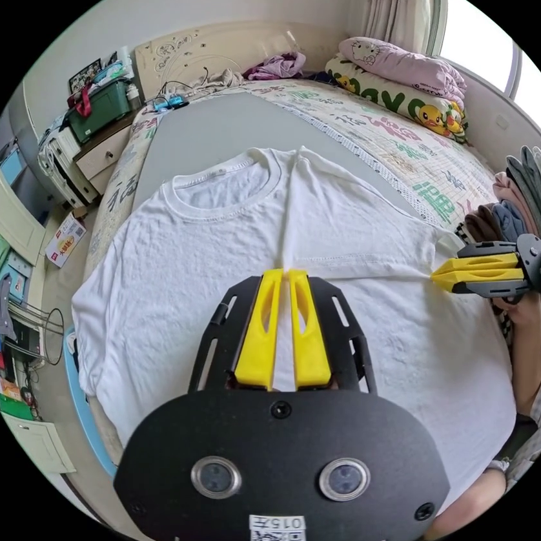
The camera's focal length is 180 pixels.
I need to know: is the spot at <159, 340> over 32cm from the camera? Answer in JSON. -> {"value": false}
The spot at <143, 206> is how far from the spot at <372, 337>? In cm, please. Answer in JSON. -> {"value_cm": 36.2}
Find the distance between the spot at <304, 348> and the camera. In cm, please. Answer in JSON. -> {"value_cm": 7.1}
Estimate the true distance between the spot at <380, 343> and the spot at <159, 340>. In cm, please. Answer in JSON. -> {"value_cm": 21.9}
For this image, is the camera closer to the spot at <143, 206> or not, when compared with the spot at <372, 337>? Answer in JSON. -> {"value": false}
